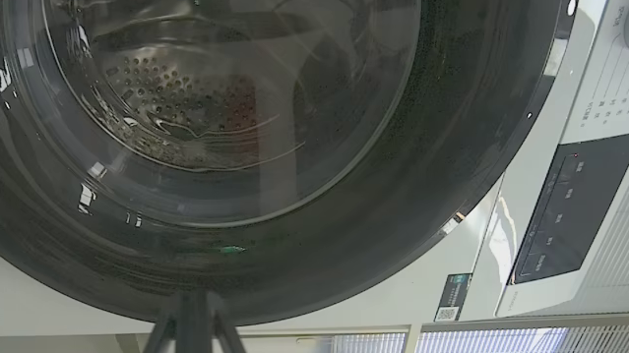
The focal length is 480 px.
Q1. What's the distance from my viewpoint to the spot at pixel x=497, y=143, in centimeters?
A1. 38.3

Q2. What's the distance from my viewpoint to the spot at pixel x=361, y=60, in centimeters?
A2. 38.4

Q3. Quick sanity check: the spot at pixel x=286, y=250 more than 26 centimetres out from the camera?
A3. yep

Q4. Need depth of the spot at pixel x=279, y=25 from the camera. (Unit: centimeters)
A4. 38.7

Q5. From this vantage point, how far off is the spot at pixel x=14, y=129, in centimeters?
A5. 33.9

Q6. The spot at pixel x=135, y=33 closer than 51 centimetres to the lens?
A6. yep

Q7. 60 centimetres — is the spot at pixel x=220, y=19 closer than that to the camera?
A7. yep

